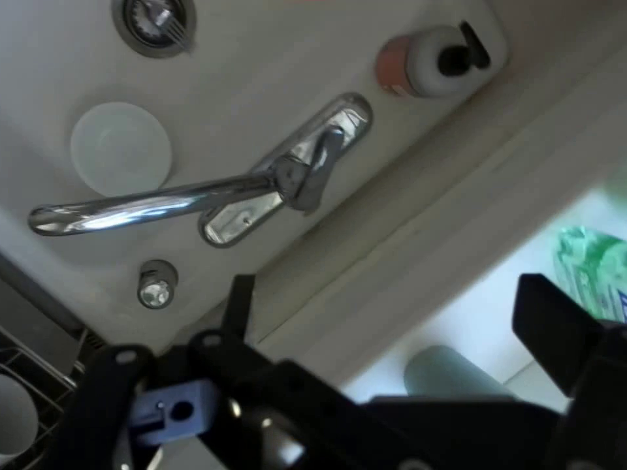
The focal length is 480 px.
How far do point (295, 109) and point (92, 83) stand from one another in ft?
0.97

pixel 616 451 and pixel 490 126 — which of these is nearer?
pixel 616 451

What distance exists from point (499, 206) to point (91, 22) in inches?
23.20

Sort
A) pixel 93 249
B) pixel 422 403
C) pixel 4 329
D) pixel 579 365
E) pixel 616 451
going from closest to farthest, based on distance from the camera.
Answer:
pixel 616 451, pixel 422 403, pixel 579 365, pixel 4 329, pixel 93 249

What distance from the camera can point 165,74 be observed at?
701mm

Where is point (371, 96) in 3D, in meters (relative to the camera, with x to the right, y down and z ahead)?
(0.074, -0.176, 0.616)

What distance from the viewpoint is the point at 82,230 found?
15.99 inches

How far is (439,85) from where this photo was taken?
21.75 inches

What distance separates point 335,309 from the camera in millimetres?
520

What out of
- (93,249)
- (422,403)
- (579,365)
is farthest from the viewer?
(93,249)

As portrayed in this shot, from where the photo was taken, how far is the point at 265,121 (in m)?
0.70

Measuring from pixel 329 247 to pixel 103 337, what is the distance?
12.03 inches

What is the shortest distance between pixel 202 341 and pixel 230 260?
1.619 feet

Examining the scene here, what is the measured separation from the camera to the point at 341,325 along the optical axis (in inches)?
18.90

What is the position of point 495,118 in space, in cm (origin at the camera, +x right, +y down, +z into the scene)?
(21.3, -13.7, 57.2)

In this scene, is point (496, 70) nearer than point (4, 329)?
No

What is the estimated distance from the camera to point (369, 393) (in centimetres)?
40.3

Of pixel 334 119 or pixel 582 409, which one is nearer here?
pixel 582 409

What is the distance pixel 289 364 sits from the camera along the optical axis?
0.325ft

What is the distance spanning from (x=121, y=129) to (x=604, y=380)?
707 millimetres

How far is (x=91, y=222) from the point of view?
404 millimetres

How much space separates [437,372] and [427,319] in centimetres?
4.5

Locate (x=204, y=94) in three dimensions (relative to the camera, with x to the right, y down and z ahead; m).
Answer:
(-0.165, -0.212, 0.719)
